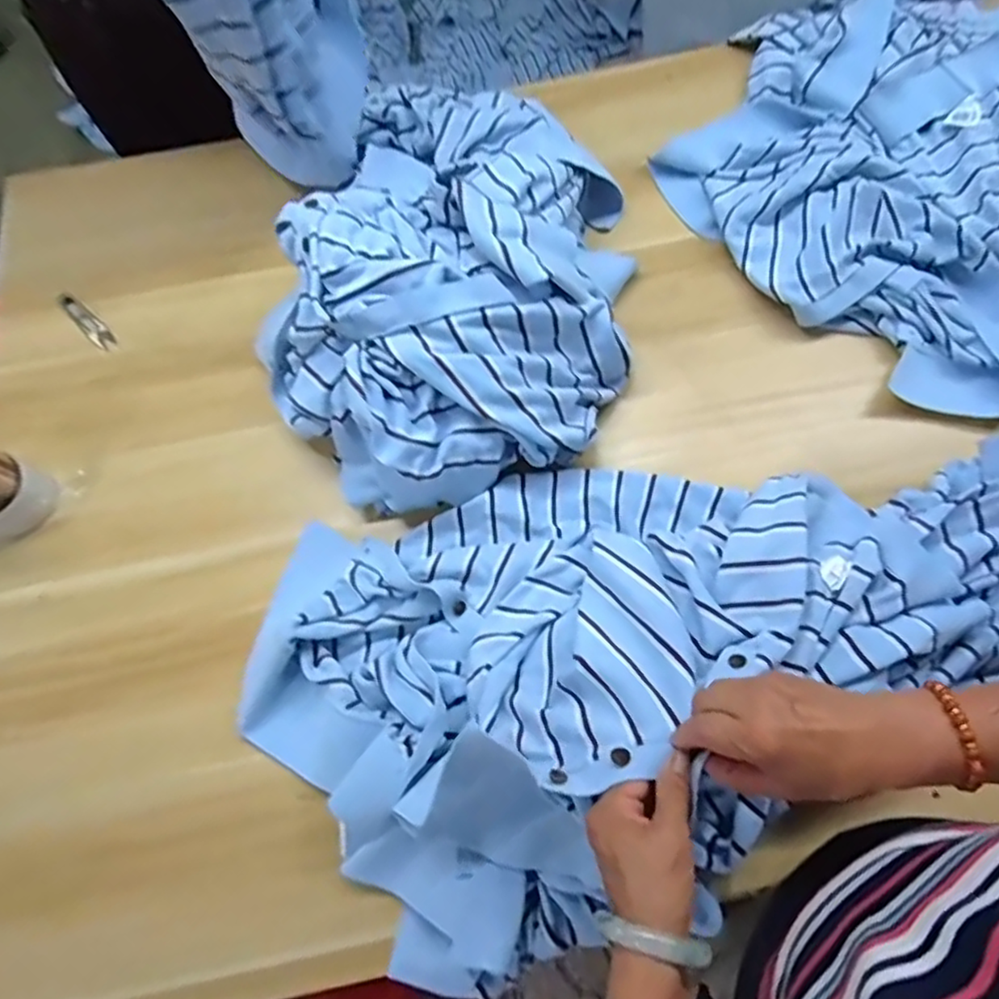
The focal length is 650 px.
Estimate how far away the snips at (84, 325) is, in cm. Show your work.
Edge pixels: (60, 294), (114, 349)
True size: about 9.3 cm
Apparent size = sqrt((114 - 60)^2 + (349 - 294)^2) = 77 px
Depth = focal length * true size / apparent size = 650 * 9.3 / 77 = 78.5 cm
